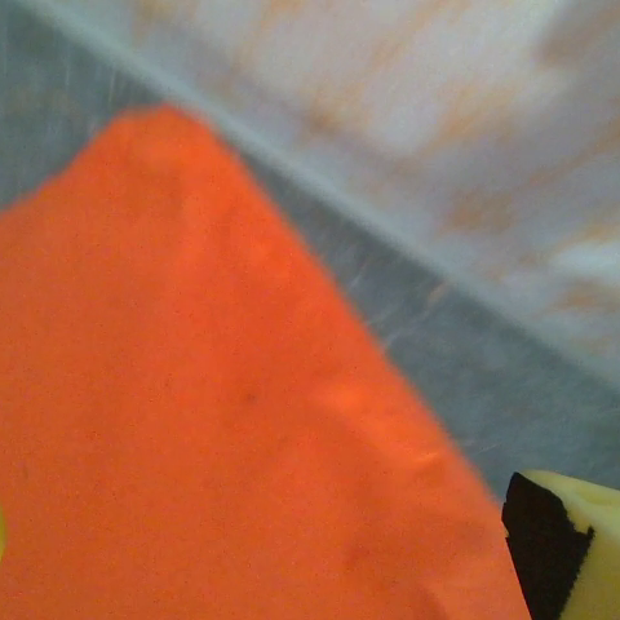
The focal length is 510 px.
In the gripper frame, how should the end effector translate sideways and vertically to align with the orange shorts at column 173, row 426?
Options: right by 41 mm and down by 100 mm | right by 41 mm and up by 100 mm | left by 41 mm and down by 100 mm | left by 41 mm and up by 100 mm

left by 41 mm and down by 100 mm

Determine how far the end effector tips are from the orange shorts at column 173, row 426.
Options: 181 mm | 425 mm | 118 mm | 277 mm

181 mm

